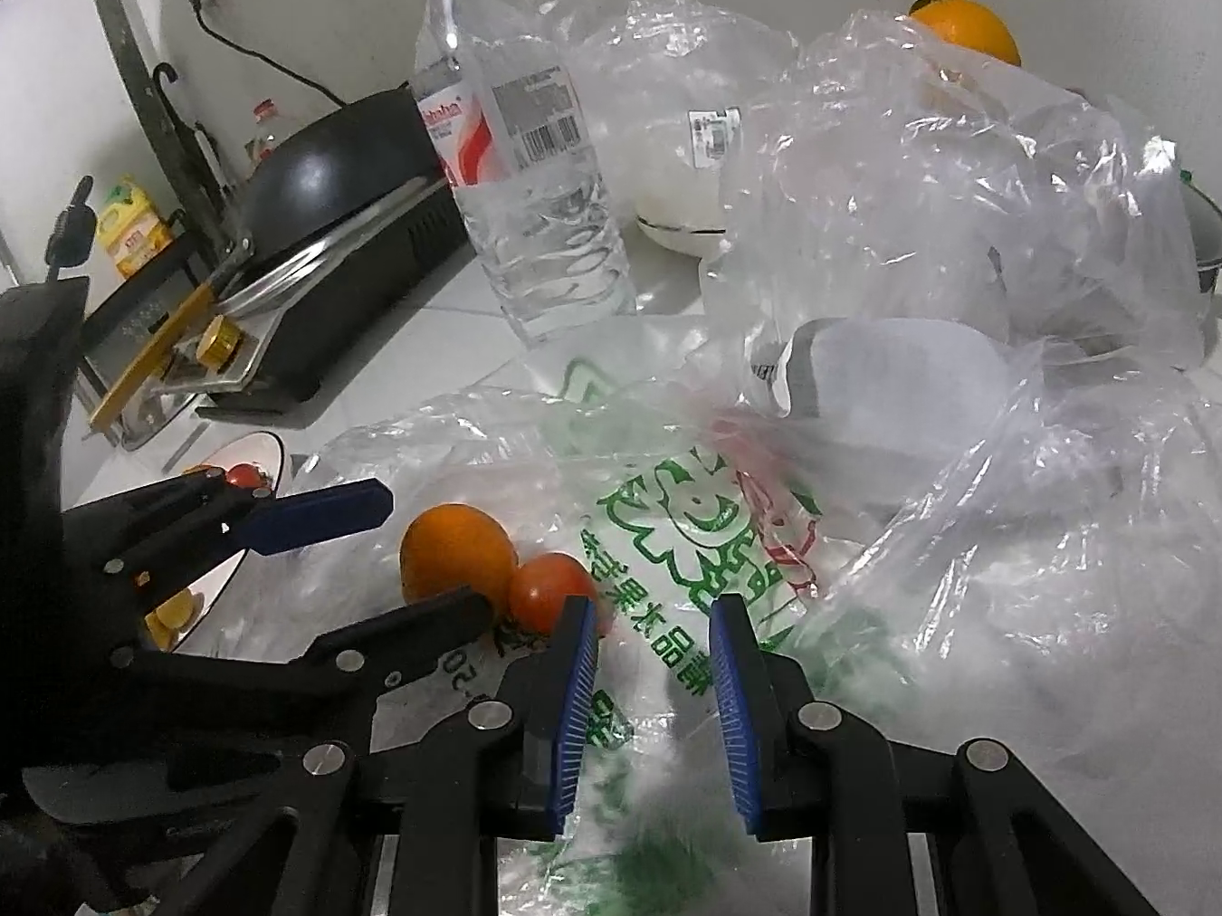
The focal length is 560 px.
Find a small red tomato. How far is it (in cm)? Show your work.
Pixel: (547, 580)
Opposite edges: (511, 615), (584, 566)
Size in the image = sqrt((584 - 511)^2 + (615 - 566)^2) = 88 px
Physical size ≈ 2.8 cm
Depth = focal length * physical size / size in the image = 560 * 2.8 / 88 = 17.8 cm
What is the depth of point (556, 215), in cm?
22.1
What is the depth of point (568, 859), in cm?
12.3
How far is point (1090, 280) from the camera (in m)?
0.09
